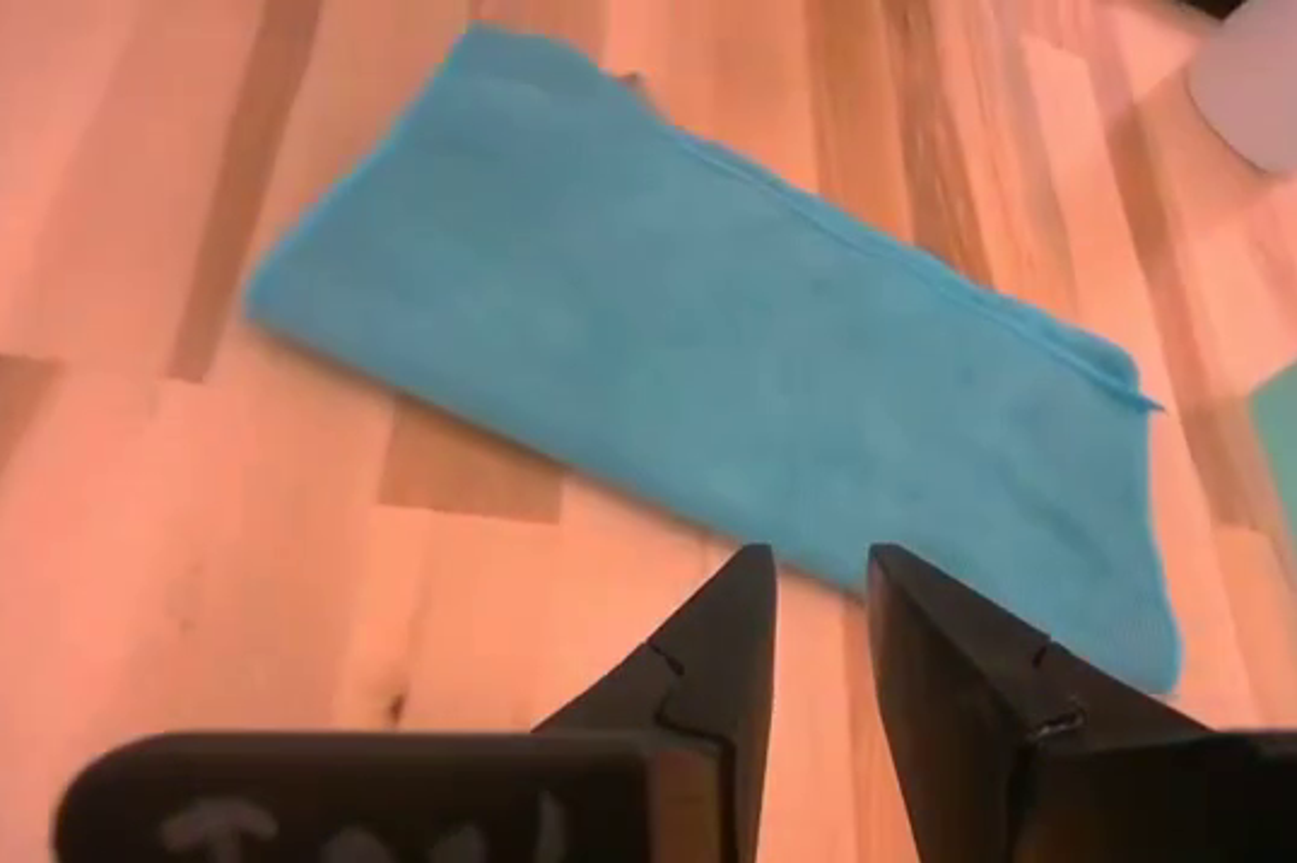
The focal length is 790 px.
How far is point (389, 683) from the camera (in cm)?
18.3
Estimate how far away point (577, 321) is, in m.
0.241
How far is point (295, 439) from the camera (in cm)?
19.7
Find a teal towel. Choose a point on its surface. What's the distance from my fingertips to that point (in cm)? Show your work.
Where the fingertips would meet: pixel (823, 571), depth ≈ 10.9 cm
Teal towel: pixel (558, 266), depth ≈ 24.3 cm
Ahead = object depth - fingertip depth = 24.3 - 10.9 = 13.4 cm
Right of the fingertips ≈ -6.9 cm
Down from the fingertips ≈ -7.2 cm
Distance = sqrt(ahead^2 + right^2 + down^2) = sqrt(13.4^2 + (-6.9)^2 + (-7.2)^2) = 16.7 cm
